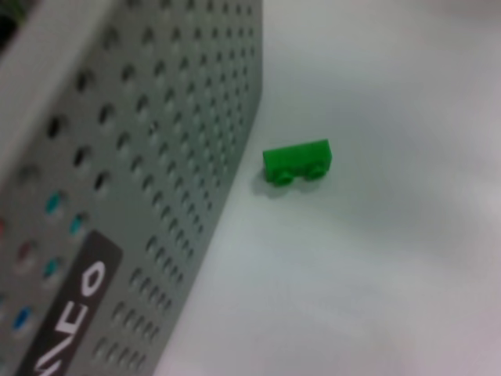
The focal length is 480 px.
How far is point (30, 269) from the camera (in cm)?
8.8
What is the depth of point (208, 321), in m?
0.208
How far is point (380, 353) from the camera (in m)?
0.198
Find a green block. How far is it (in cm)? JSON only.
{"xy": [308, 160], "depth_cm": 22.0}
